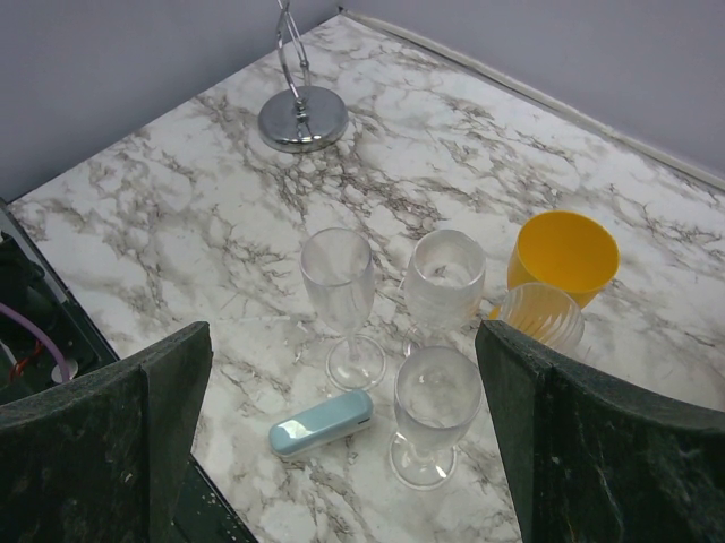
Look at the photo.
Question: distance the yellow cup at (564, 251) and the blue case at (338, 417)
Answer: 26.0 cm or so.

Question: Judging by the image, how wide do you think the blue case at (338, 417) is?
Answer: 3.5 cm

Question: Give the true size of the blue case at (338, 417) along its longest axis.
Answer: around 10.5 cm

Question: Checking: how far is the yellow cup at (564, 251) from my camera right now?
Answer: Close to 40.2 cm.

Question: What's the z-distance of the blue case at (338, 417) from the camera?
Answer: I'd estimate 42.2 cm.

